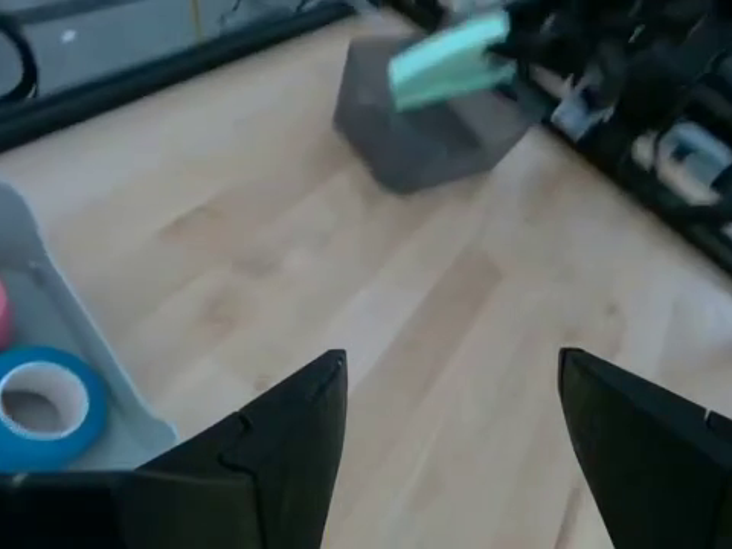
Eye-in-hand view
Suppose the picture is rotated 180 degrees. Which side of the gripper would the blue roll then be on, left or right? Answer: Right
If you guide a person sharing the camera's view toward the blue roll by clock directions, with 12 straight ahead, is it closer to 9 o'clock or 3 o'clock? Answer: 9 o'clock
